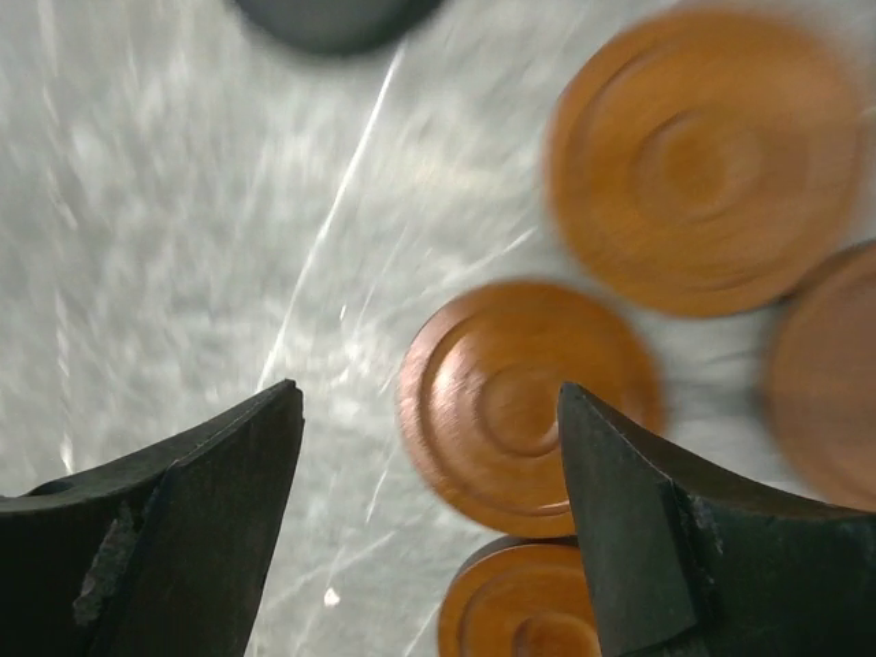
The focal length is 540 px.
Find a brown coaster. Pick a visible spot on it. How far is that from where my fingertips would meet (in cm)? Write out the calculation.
Where the fingertips would meet: at (429, 393), depth ≈ 14.9 cm
Brown coaster: at (487, 363), depth ≈ 22.4 cm
Forward = object depth - fingertip depth = 22.4 - 14.9 = 7.5 cm
Right of the fingertips ≈ 2.2 cm
Down from the fingertips ≈ -0.3 cm
Straight-line distance = sqrt(forward^2 + right^2 + down^2) = sqrt(7.5^2 + 2.2^2 + (-0.3)^2) = 7.8 cm
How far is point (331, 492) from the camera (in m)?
0.265
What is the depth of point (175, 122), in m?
0.257
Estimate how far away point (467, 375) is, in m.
0.227
